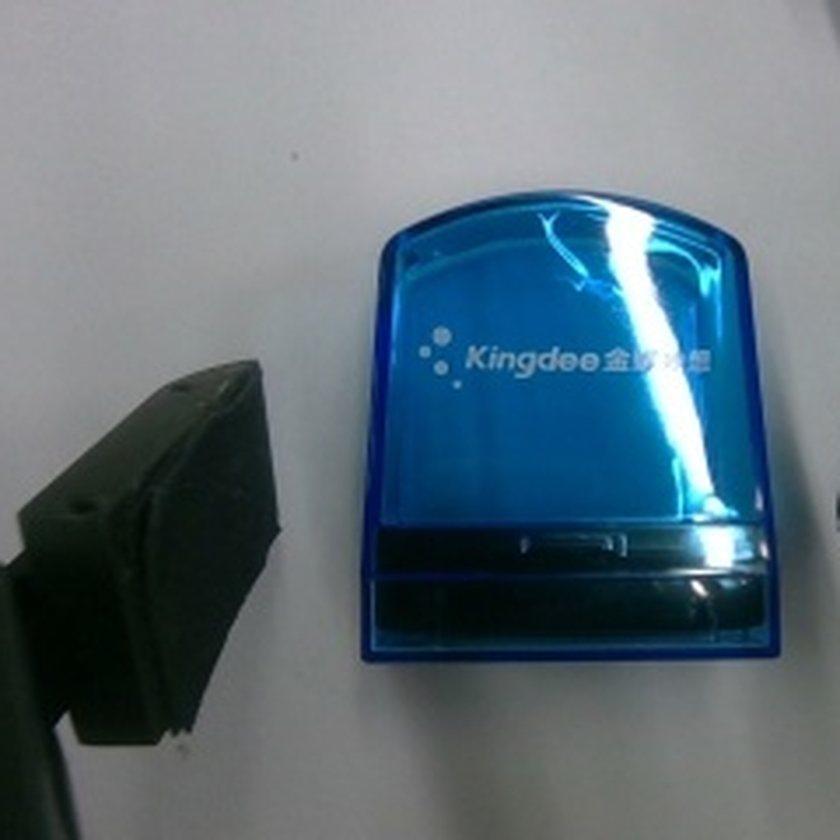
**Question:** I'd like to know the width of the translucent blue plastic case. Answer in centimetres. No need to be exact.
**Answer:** 5 centimeters

